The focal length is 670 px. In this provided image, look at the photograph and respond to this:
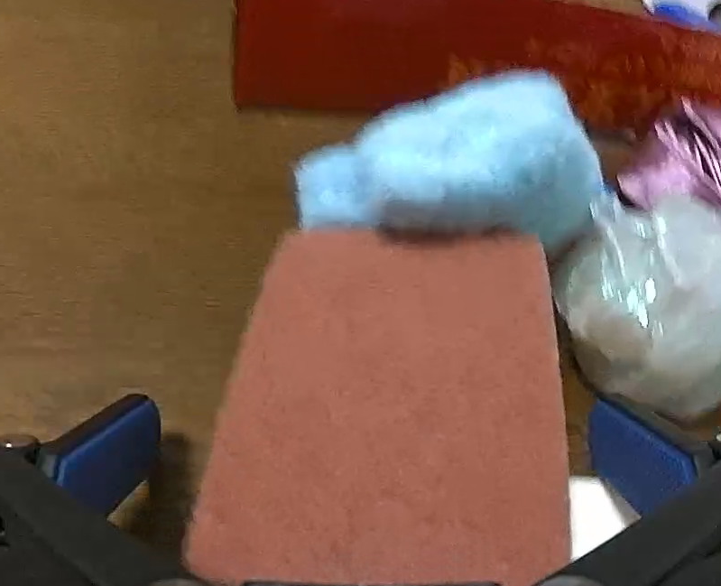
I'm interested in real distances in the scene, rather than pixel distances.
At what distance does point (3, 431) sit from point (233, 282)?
0.08 m

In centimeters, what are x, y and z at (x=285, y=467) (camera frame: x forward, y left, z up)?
(11.9, 1.4, -3.2)

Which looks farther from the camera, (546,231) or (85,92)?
(85,92)

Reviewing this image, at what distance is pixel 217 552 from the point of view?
10.7 centimetres

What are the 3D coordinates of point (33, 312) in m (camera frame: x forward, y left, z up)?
(0.185, 0.097, -0.007)

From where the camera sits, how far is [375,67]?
0.858ft

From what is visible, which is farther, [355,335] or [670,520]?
[355,335]

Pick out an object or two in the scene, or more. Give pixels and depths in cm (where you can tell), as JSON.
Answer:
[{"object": "red-brown scouring sponge", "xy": [390, 400], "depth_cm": 12.9}, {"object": "iridescent mesh ball", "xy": [670, 319]}]

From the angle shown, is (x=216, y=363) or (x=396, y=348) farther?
(x=216, y=363)

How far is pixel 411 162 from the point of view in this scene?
0.15m

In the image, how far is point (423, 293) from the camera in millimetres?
151

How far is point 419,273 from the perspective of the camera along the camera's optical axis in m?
0.16

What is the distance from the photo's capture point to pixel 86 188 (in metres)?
0.23

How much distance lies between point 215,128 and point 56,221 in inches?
3.12

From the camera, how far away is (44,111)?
0.835 ft

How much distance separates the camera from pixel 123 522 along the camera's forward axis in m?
0.15

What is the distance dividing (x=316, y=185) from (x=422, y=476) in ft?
0.29

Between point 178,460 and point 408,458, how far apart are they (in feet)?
0.23
